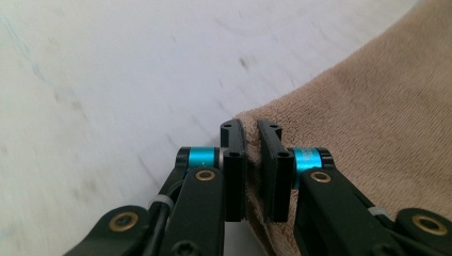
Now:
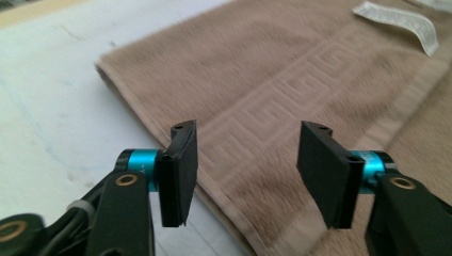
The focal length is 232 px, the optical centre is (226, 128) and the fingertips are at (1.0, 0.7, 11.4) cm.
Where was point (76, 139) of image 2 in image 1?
[65, 63]
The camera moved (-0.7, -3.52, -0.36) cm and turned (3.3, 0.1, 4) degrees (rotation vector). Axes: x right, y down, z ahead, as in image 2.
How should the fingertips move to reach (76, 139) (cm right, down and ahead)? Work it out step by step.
Same point in image 1: (65, 63)
Lens distortion: small
Without the rotation = (65, 63) rotated by (-3.3, -0.1, -4) degrees = (63, 88)
Shift in y = 88 − 139 = -51 px
Pixels from centre = 88 − 128 = -40 px
Depth = (focal length × move down − pixels from centre × move ahead) / shift = (232 × (-3.52) − (-40) × (-0.36)) / (-51) = (-816.64 − 14.4) / (-51) = -831.04 / (-51) = 16.3 cm
Right of the camera = (x − centre x) × depth / focal length = (76 − 226) × 16.3 / 232 = -10.5 cm
Down from the camera = (y − centre y) × depth / focal length = (139 − 128) × 16.3 / 232 = 0.8 cm
Offset = (right, down, depth) − fingertips = (-10.5, 0.8, 16.3) − (1.0, 0.7, 11.4) = (-11.5, 0.1, 4.9) cm
Would closing now pinch that exact spot? no
